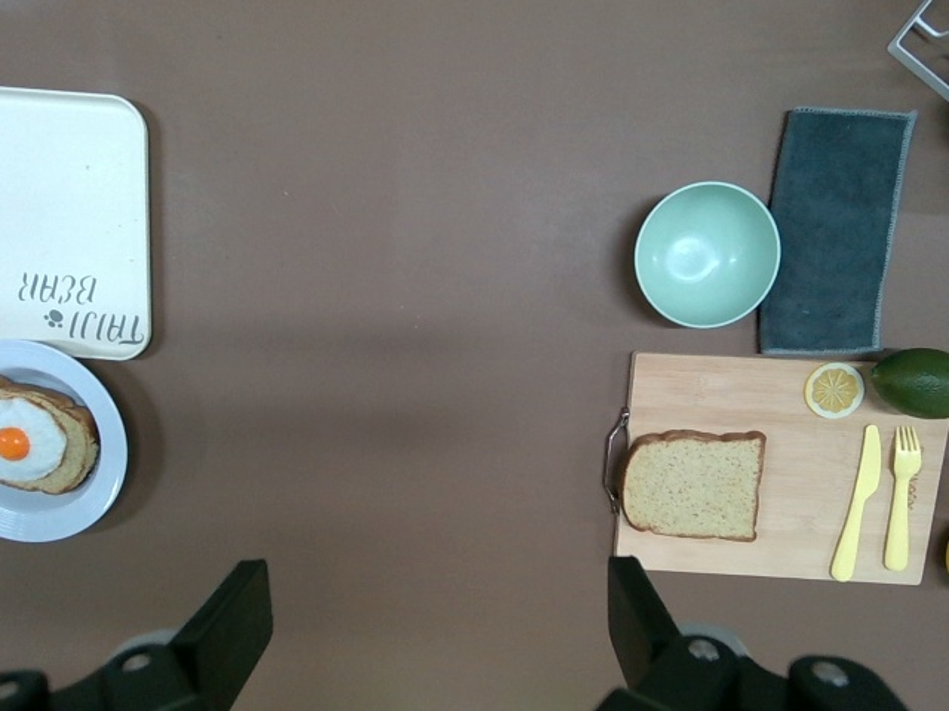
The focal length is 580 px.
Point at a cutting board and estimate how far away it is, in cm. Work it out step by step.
Position in the image: (709, 393)
Opposite edges: (776, 577), (789, 361)
Apparent size = sqrt((789 - 776)^2 + (577 - 361)^2) = 216 px
Physical size: about 23.5 cm
Distance from the camera = focal length * physical size / apparent size = 580 * 23.5 / 216 = 63.1 cm
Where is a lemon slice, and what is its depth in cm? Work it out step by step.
Position in the image: (835, 385)
Opposite edges: (805, 391), (863, 391)
Apparent size = 863 - 805 = 58 px
Physical size: about 5.8 cm
Distance from the camera = focal length * physical size / apparent size = 580 * 5.8 / 58 = 58.0 cm
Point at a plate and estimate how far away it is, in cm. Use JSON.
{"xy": [34, 517], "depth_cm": 60.9}
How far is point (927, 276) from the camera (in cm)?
56.9
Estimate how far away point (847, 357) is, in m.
0.584
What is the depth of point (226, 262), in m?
0.585
